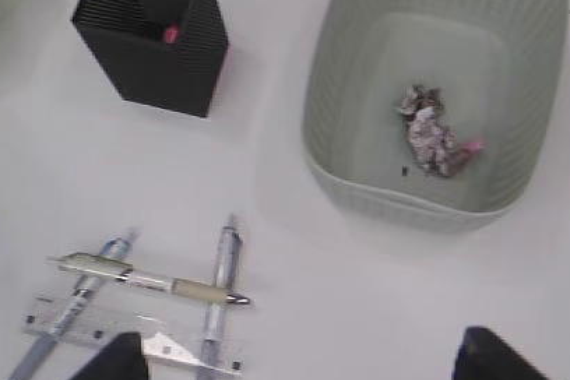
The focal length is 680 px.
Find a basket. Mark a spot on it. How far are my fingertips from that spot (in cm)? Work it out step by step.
Where the fingertips would meet: pixel (296, 349), depth ≈ 12.1 cm
Basket: pixel (440, 64), depth ≈ 54.9 cm
Ahead = object depth - fingertip depth = 54.9 - 12.1 = 42.8 cm
Right of the fingertips ≈ 11.1 cm
Down from the fingertips ≈ -13.8 cm
Straight-line distance = √(ahead² + right² + down²) = √(42.8² + 11.1² + (-13.8)²) = 46.3 cm
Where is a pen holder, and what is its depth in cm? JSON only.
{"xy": [155, 23], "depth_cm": 55.2}
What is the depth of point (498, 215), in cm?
42.4
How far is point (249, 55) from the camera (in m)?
0.562
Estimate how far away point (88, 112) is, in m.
0.551
